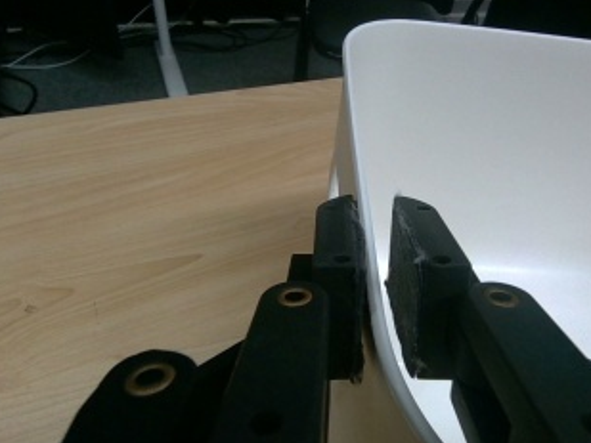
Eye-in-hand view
The z-distance from the camera to the tub wall at column 544, row 163 is 226 mm.
The z-distance from the camera to the surface at column 414, row 52 is 199 mm.
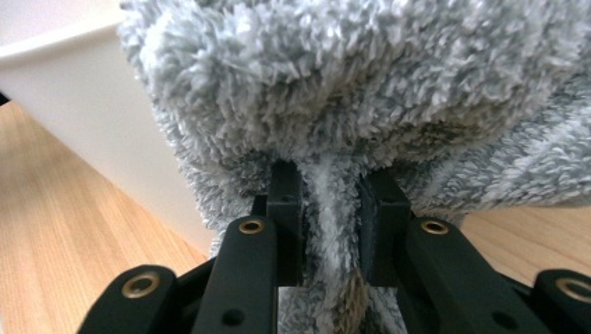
The z-distance from the camera to the towel at column 363, row 84 is 72 mm.
The z-distance from the camera to the surface at column 473, row 253 is 60 mm.
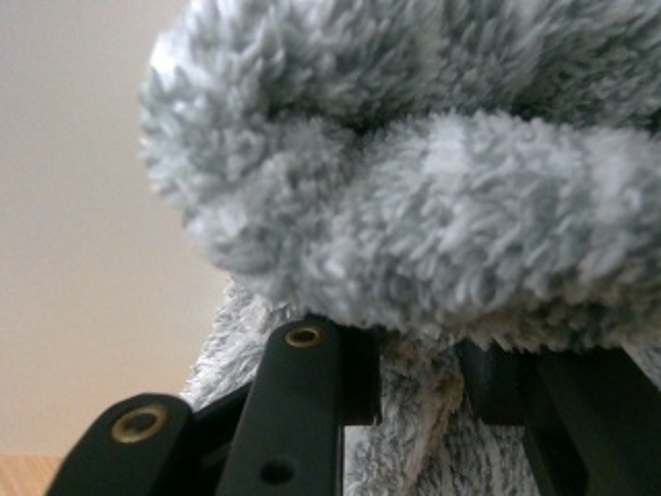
The z-distance from the camera to the surface at column 11, row 79 is 219 mm.
The z-distance from the camera to the surface at column 261, row 58 is 57 mm.
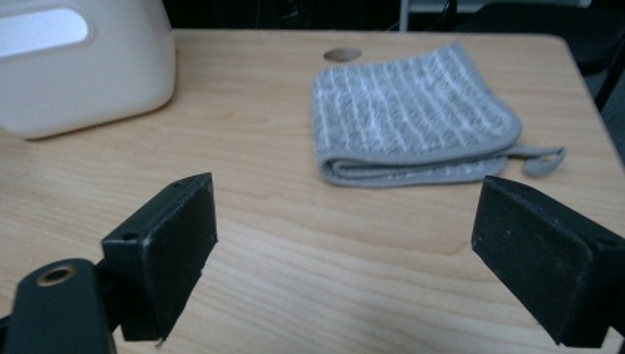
The z-distance from the camera to the bin at column 81, row 62 is 287 mm.
The z-distance from the camera to the surface at column 176, row 295 is 72 mm.
